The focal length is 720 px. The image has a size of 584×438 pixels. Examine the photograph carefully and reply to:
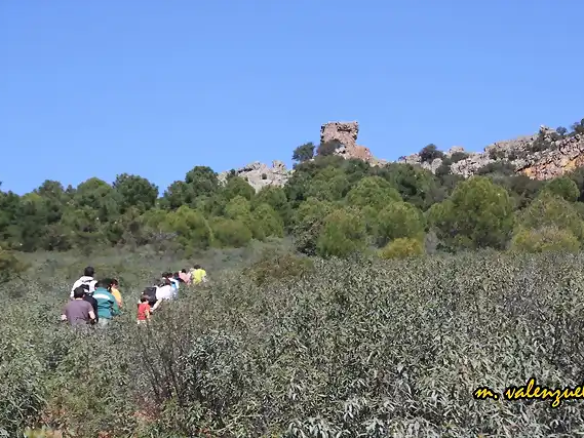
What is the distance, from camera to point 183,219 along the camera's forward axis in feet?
120

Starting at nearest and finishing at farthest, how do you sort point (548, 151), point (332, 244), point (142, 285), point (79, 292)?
1. point (79, 292)
2. point (142, 285)
3. point (332, 244)
4. point (548, 151)

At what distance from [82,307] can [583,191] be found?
44229mm

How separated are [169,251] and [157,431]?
27917mm

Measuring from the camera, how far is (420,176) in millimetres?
54659

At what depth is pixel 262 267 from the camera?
16607 mm

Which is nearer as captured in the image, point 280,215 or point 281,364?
point 281,364

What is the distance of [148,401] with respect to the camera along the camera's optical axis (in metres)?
6.79

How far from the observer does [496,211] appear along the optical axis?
27.2 m

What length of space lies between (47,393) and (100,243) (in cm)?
3239

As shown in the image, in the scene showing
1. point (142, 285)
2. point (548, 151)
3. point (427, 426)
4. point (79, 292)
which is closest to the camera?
point (427, 426)

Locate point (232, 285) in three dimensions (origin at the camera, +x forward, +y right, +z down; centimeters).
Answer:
(1062, -88, 98)

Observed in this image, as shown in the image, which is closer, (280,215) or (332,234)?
(332,234)

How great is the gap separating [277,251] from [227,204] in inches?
924

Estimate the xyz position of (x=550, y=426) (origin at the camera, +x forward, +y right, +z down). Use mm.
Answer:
(3719, 1347, 1080)

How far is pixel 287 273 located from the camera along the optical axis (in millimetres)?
15660

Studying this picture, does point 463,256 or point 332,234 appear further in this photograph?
point 332,234

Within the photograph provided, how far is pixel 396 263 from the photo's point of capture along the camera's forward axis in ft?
38.7

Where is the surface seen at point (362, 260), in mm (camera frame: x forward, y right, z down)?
(11350, 1121, 650)

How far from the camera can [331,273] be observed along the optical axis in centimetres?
957

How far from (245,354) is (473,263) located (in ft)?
17.7

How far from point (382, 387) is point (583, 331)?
139cm

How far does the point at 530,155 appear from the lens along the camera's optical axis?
71.0 m
